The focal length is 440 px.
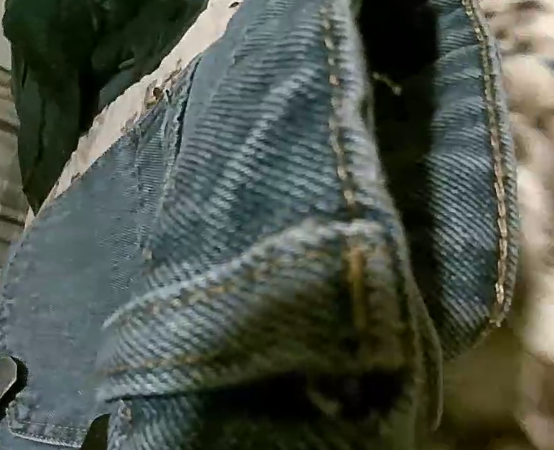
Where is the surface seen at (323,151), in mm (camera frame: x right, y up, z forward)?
(7, 11, 65)

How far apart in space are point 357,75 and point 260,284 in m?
0.04

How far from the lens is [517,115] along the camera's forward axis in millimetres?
115

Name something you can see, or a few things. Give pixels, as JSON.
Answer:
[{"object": "pants", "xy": [284, 222]}]

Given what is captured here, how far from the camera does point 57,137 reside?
120.0cm

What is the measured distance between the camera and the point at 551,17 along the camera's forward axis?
4.38 inches

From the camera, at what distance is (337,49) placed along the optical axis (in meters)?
0.07

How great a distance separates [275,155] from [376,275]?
2.4 centimetres

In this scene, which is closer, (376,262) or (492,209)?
(376,262)

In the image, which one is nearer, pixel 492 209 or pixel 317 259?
pixel 317 259

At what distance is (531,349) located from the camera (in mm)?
95

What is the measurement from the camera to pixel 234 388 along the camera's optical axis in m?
0.06

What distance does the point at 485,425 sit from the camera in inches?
3.84

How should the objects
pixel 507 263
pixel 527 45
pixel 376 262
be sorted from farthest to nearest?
pixel 527 45 → pixel 507 263 → pixel 376 262

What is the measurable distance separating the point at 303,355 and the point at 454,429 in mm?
72

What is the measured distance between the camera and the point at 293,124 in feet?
0.22

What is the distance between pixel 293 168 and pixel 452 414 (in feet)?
0.28

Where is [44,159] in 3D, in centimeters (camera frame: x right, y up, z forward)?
(-73.4, 22.3, 127.0)
